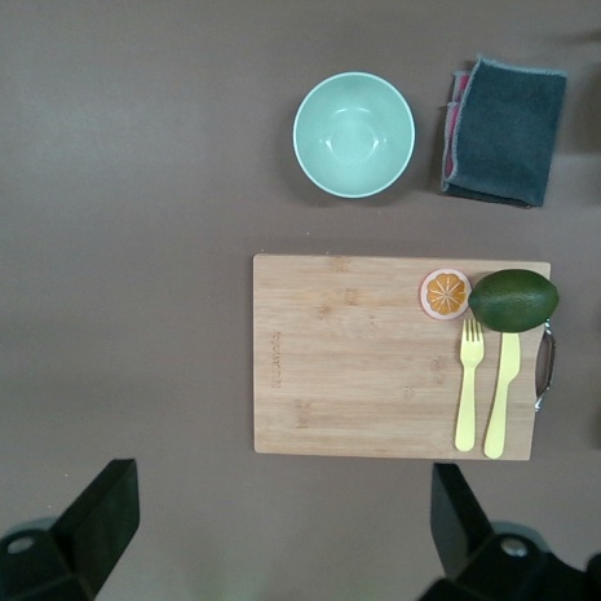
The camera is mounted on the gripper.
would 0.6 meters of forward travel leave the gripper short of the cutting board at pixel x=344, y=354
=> no
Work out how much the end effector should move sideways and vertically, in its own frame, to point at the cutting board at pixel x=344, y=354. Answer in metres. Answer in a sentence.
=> Move the gripper 0.040 meters to the right and 0.058 meters down.
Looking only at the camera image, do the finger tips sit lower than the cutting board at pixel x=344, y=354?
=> Yes.
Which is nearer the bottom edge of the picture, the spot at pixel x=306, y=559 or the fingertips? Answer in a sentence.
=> The spot at pixel x=306, y=559 is nearer the bottom of the picture than the fingertips.
